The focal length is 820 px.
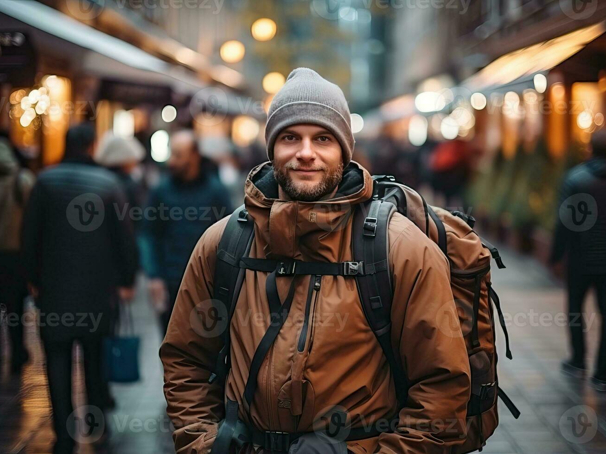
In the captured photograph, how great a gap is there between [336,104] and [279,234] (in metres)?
0.48

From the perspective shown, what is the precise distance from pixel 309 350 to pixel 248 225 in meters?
0.51

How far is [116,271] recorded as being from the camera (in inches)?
215

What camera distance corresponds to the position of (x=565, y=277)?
1120cm

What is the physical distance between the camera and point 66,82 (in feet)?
42.3

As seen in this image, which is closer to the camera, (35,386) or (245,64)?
(35,386)

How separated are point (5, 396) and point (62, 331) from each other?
1.88 metres

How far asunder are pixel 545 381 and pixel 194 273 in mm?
5005

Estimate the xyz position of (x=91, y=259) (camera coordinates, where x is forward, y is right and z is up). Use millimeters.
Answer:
(5231, -1353, -209)

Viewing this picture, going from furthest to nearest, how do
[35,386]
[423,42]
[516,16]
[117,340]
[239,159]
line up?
[423,42] → [239,159] → [516,16] → [35,386] → [117,340]

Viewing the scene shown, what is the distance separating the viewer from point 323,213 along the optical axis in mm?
2481

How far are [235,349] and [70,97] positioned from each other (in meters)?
11.4

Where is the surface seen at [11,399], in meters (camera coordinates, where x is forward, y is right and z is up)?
(6.46, -2.30, -1.36)

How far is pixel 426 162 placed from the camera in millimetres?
20539

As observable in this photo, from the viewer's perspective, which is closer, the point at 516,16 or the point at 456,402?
the point at 456,402

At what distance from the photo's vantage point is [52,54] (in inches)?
421

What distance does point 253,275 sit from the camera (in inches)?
103

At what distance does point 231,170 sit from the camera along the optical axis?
57.8ft

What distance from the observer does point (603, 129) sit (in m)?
7.31

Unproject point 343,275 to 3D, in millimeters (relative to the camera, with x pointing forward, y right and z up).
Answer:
(2518, 125, -150)

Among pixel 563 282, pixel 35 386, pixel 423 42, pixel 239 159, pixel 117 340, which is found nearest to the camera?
pixel 117 340

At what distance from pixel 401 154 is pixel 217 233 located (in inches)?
890

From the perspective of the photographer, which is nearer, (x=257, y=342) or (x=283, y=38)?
(x=257, y=342)
